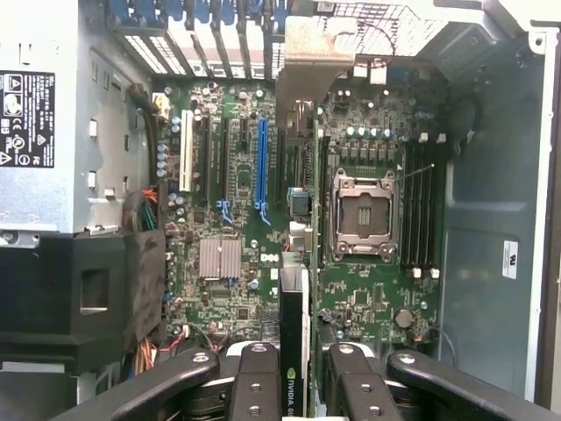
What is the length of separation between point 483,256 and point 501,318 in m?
0.058

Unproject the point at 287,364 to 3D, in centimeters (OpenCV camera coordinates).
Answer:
(0.3, 5.3, 12.1)

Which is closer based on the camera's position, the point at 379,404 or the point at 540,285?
the point at 379,404

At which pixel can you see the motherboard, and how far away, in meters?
[237,289], 0.384 meters

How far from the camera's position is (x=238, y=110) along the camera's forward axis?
1.245 ft

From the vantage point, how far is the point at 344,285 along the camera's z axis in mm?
388

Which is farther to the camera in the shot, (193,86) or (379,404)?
(193,86)

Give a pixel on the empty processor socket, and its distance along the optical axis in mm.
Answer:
[364,215], 384 mm

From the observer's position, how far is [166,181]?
1.230 feet

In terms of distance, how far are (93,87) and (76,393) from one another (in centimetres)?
23.0

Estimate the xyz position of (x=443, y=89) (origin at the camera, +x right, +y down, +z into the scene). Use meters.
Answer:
(0.184, -0.140, 0.383)

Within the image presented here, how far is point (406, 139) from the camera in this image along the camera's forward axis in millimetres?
382

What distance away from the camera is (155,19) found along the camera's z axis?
266 mm

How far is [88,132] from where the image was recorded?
25.2 cm

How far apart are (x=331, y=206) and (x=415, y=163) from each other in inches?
4.19

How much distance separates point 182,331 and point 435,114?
0.369 meters

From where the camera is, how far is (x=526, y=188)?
0.263 m

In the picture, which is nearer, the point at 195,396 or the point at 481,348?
the point at 195,396

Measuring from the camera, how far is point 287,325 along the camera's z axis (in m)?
0.124

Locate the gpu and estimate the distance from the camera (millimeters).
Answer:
(294, 320), 124 millimeters
